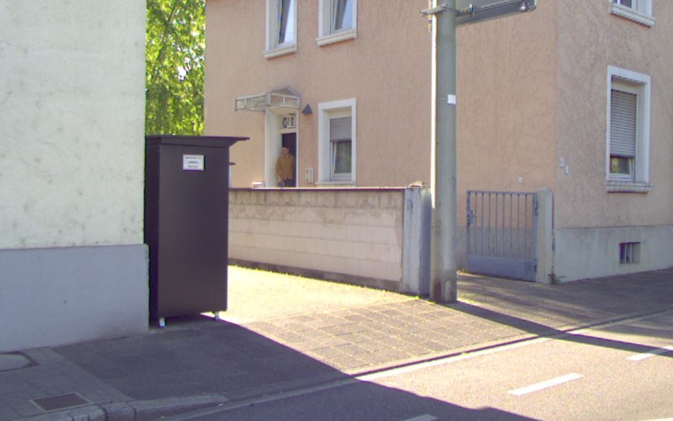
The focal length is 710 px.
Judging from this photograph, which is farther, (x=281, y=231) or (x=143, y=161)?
(x=281, y=231)

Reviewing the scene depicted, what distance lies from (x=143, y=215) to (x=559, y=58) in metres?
8.01

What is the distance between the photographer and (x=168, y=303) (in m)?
7.41

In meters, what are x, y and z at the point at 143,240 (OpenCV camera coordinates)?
(-1.96, 0.29, 7.18)

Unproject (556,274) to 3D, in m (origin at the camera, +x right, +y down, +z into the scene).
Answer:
(3.71, 1.04, 12.06)

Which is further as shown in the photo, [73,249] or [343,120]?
[343,120]

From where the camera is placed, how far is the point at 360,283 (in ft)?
34.9

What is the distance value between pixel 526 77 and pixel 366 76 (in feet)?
13.3

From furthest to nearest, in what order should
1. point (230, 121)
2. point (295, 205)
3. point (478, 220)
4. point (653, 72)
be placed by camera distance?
1. point (230, 121)
2. point (653, 72)
3. point (478, 220)
4. point (295, 205)

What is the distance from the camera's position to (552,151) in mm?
12308

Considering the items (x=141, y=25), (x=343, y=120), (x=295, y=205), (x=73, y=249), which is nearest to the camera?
(x=73, y=249)

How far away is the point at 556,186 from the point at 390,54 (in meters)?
4.79

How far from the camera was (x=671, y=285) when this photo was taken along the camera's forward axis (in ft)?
39.1

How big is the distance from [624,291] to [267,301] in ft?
19.5

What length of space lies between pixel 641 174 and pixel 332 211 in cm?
703

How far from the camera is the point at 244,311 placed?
826 centimetres

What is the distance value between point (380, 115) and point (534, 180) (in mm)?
4011

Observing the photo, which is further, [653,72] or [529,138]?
[653,72]

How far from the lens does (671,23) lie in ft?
48.5

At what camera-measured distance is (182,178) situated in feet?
24.4

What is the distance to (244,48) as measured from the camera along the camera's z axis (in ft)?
63.2

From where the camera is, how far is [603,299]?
34.7 ft

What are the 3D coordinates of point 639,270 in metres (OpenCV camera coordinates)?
(5.76, 1.10, 13.67)
